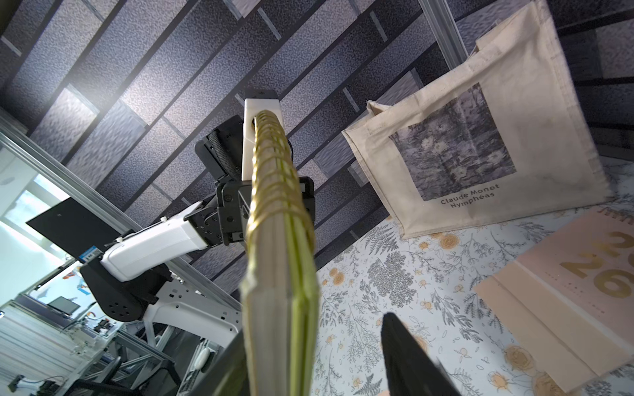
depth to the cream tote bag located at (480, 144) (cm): 39.3
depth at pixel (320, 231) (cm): 76.0
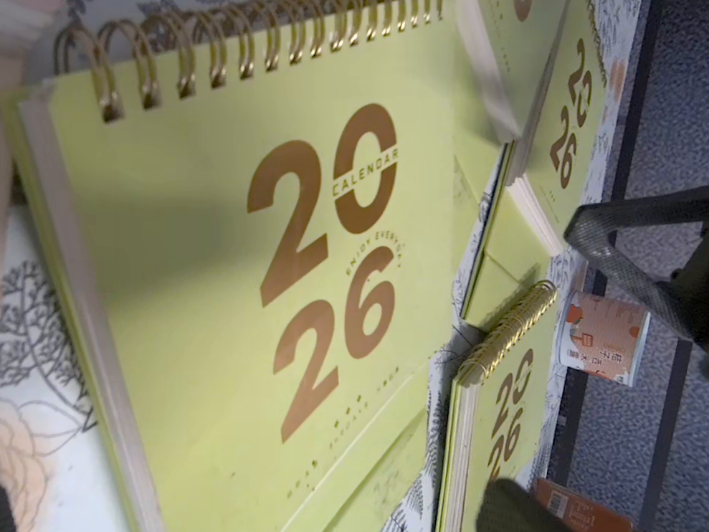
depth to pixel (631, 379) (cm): 53.7
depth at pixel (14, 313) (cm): 8.2
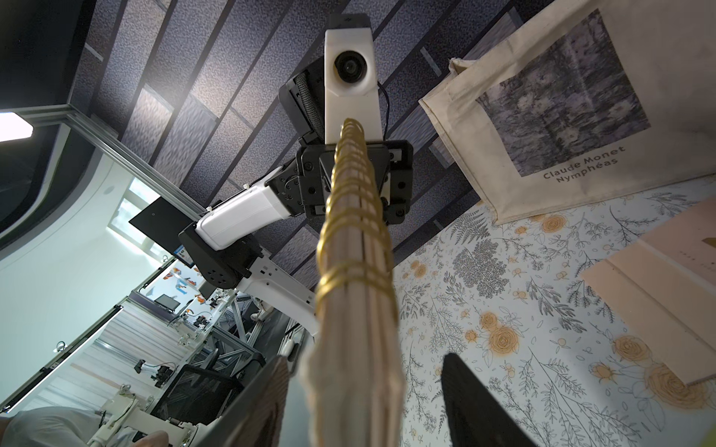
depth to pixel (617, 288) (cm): 32.0
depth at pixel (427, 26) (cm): 54.3
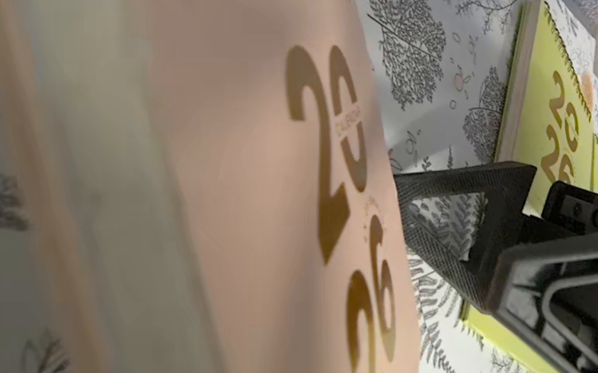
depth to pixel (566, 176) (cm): 33.9
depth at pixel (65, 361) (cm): 13.3
